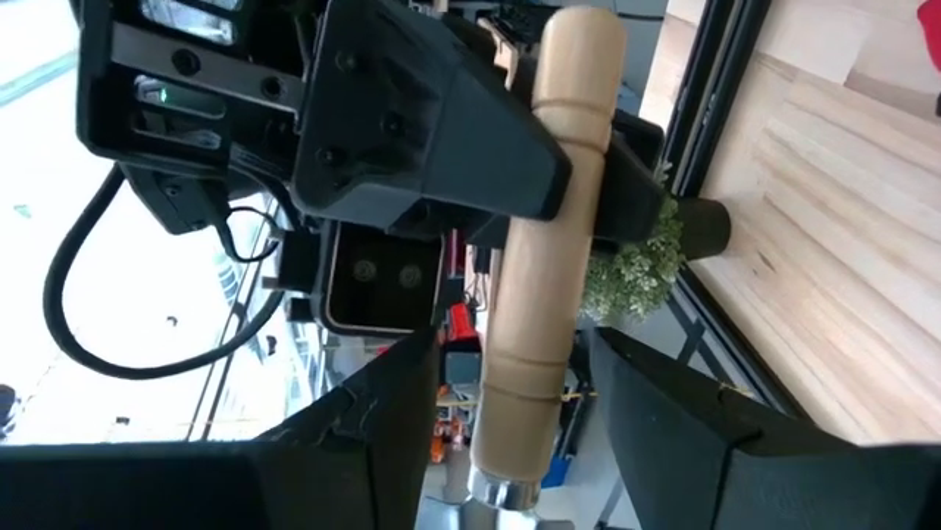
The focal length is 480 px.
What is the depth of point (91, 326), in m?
2.987
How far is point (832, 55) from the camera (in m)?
0.382
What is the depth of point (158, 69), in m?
0.115
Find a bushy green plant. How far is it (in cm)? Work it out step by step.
Position in the image: (632, 277)
Endpoints: (586, 311), (678, 241)
Size in pixels = √((678 - 586)² + (311 - 241)²) = 116 px
Real size ≈ 11.8 cm
Distance from the camera = focal length · real size / size in pixels = 480 · 11.8 / 116 = 48.8 cm
